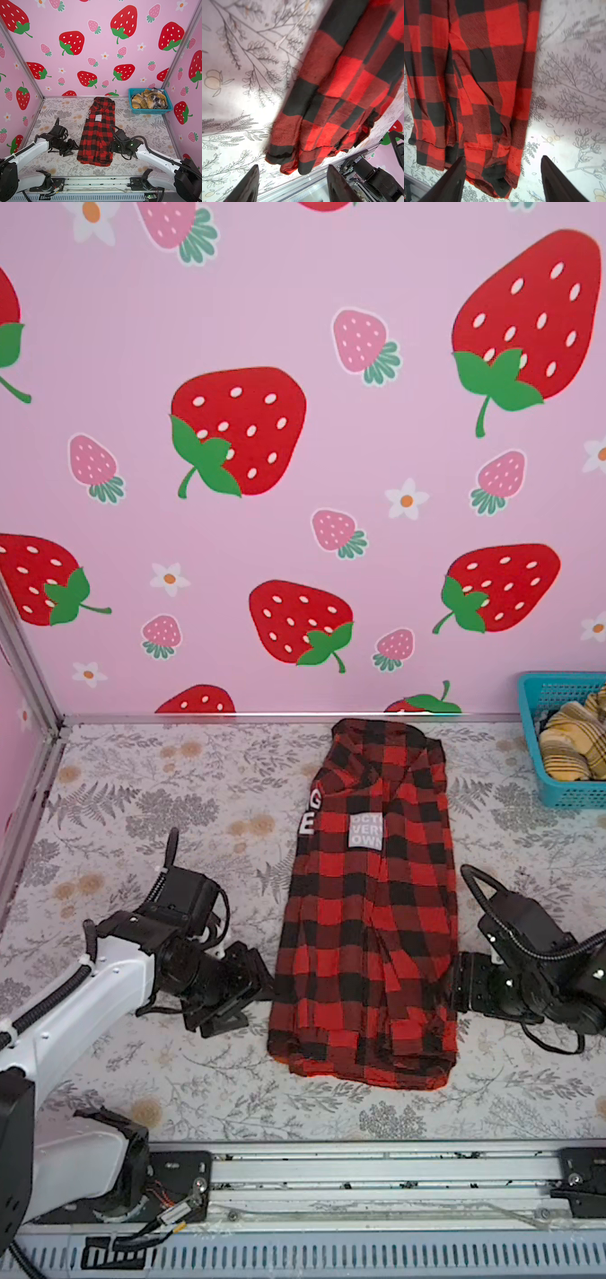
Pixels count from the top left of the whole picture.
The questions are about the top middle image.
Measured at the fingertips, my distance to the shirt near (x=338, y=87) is 0.085 m.
